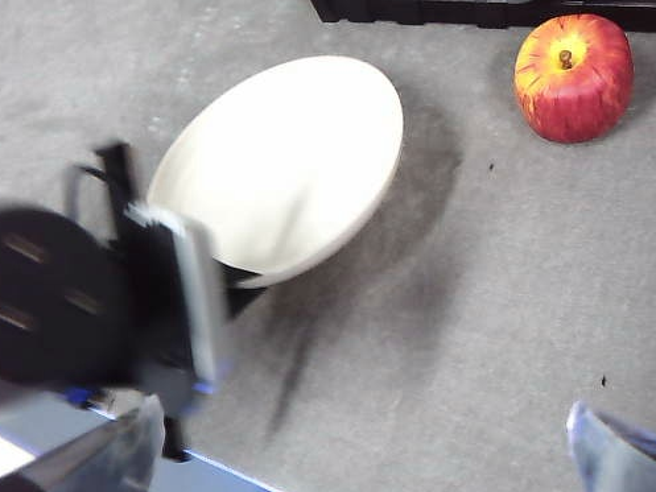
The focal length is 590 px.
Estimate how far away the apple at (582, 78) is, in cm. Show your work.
Physical size ≈ 6.7 cm
Edge pixels: (514, 78), (632, 78)
Apparent size = 632 - 514 = 118 px
Distance from the camera = focal length × physical size / apparent size = 590 × 6.7 / 118 = 33.5 cm
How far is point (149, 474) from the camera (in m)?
0.122
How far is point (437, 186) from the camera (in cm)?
42.1
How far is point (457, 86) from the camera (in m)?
0.448
